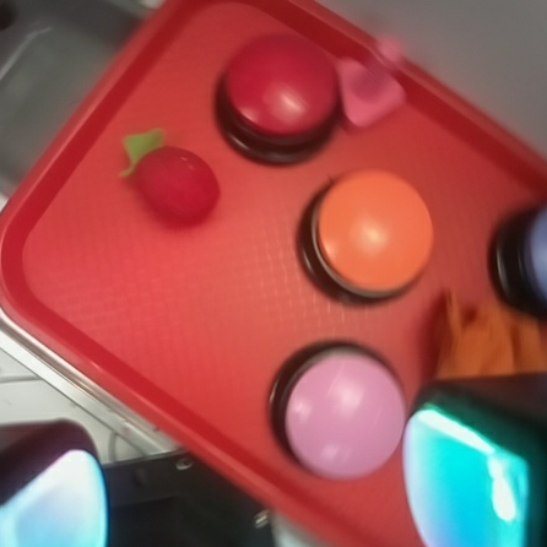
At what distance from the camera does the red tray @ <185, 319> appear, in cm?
26.3 centimeters.
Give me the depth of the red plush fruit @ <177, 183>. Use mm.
230 millimeters.
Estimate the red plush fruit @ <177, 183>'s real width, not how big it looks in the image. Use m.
0.051 meters.
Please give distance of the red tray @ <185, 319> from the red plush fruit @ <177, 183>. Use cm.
8.6 centimeters.
